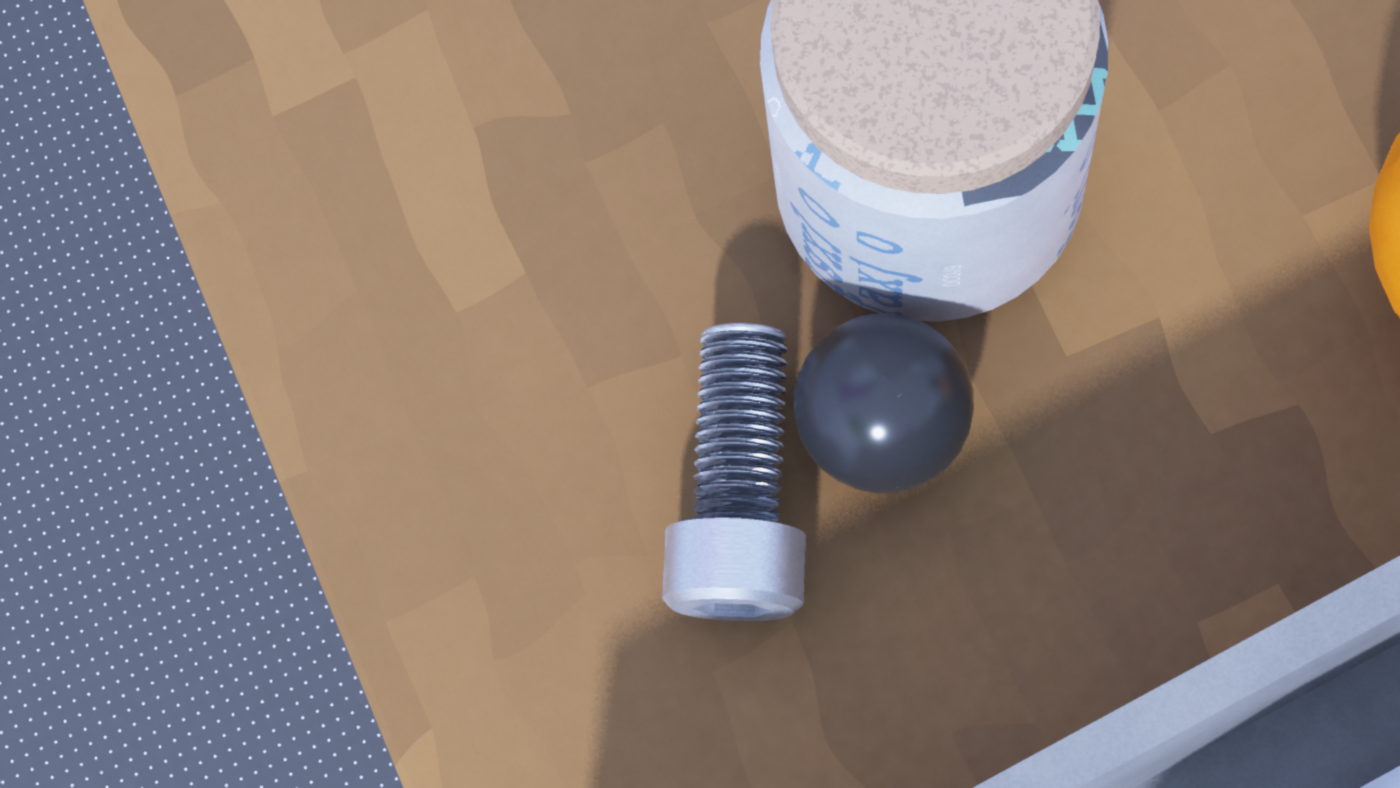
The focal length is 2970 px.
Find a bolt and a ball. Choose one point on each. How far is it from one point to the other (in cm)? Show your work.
Bolt: at (737, 489), depth ≈ 65.0 cm
Ball: at (883, 403), depth ≈ 63.6 cm
Gap across the image ≈ 3.6 cm
Depth gap = 65.0 − 63.6 = 1.4 cm
Distance = √(gap across the image² + depth gap²) = √(3.6² + 1.4²) = 3.9 cm
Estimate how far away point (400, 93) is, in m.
0.70
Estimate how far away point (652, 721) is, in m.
0.66
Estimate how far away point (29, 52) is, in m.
1.66
